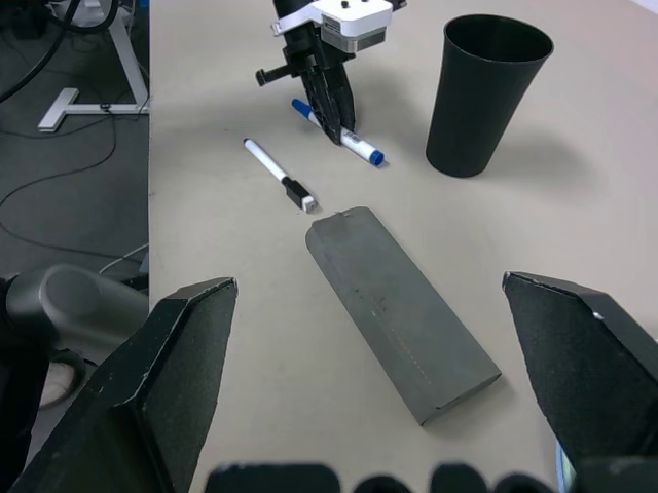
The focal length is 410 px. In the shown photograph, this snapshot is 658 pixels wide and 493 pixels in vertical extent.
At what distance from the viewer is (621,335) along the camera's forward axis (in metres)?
0.07

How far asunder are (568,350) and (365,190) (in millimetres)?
280

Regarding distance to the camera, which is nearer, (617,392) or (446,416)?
(617,392)

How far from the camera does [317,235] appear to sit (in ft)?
0.95

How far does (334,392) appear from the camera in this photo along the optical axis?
0.24 m

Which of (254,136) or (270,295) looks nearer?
(270,295)

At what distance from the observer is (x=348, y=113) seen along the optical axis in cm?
38.8

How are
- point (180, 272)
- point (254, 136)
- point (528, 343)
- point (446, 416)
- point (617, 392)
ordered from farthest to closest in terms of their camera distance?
point (254, 136)
point (180, 272)
point (446, 416)
point (528, 343)
point (617, 392)

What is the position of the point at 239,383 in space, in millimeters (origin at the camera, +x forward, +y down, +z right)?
(249, 84, -52)

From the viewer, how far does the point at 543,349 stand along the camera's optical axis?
0.280ft

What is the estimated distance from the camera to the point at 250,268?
300 millimetres

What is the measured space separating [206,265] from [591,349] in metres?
0.27

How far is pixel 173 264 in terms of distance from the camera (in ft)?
1.02

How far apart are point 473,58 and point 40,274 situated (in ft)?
1.29

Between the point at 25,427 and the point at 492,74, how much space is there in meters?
0.48

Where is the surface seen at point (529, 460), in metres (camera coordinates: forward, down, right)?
(0.223, 0.119, 0.115)

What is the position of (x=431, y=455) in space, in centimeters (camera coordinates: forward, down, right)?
(22.2, 11.5, 6.0)

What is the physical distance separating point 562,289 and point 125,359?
8.2 cm

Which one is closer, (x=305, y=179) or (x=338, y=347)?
(x=338, y=347)

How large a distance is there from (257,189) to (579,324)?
0.30 metres

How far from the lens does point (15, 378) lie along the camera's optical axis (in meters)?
0.35

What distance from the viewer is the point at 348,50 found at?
12.50 inches

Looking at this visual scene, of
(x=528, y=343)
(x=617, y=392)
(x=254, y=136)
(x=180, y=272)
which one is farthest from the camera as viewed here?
(x=254, y=136)
